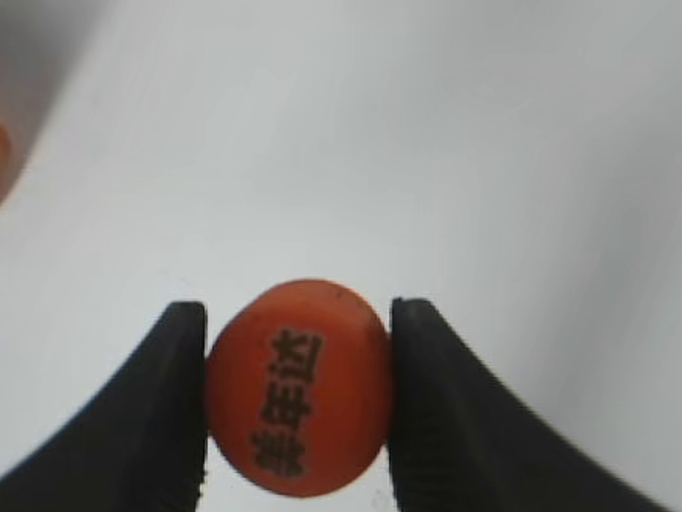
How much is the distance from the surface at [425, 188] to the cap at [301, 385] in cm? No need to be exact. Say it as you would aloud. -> twenty-two centimetres
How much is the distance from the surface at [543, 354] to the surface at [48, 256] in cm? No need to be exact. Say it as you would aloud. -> twenty-one centimetres
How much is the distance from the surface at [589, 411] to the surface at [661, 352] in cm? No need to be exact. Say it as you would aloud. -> four centimetres
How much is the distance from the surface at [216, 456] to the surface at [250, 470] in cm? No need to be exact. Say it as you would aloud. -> twenty-four centimetres
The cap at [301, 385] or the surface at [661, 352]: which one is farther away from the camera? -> the surface at [661, 352]
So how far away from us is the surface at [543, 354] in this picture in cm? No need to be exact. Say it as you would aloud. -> thirty-three centimetres
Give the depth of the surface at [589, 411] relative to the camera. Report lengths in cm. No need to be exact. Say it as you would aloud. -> thirty-three centimetres
